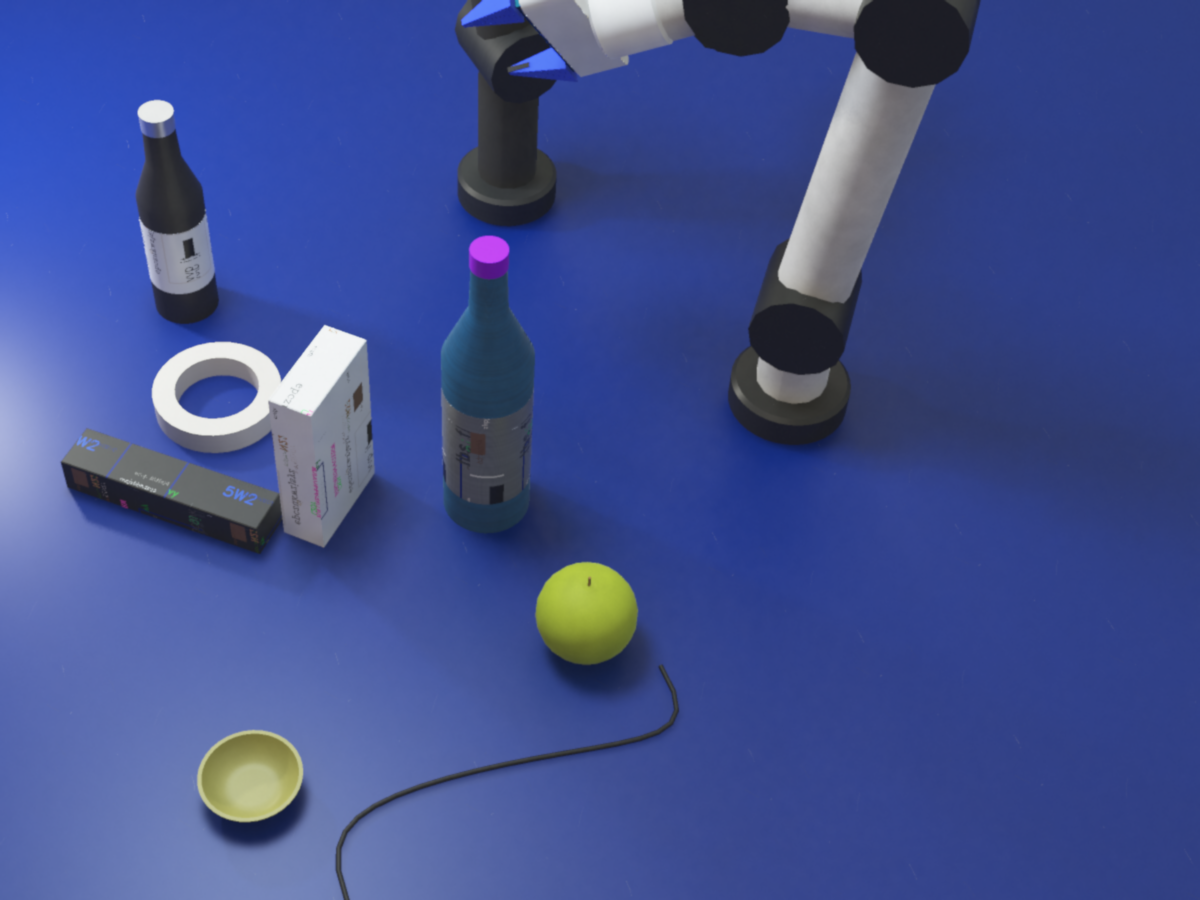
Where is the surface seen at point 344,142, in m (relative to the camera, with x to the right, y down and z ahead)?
(-0.270, -0.325, 1.898)

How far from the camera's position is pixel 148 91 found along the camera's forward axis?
1.935 m

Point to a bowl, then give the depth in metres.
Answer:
(250, 776), 1.393 metres

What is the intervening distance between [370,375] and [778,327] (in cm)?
39.2

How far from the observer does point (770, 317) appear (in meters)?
1.549

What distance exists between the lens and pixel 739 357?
1.676 meters

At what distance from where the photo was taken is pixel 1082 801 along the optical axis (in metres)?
1.424

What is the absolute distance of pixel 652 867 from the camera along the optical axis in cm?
136.6

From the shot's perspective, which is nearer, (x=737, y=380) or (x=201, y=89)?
(x=737, y=380)

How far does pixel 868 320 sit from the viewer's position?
5.795ft

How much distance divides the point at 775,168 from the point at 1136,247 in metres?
0.383

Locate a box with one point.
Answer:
(323, 435)

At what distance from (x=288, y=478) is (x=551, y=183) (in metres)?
0.489

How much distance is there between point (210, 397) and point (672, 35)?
0.552m

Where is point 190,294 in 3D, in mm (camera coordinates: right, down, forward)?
(-384, -146, 1685)

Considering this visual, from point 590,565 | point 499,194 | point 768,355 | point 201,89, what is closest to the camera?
point 590,565

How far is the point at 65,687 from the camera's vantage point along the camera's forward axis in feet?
4.728

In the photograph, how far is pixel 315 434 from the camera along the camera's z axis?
1.440 metres

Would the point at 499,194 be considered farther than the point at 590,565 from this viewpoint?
Yes
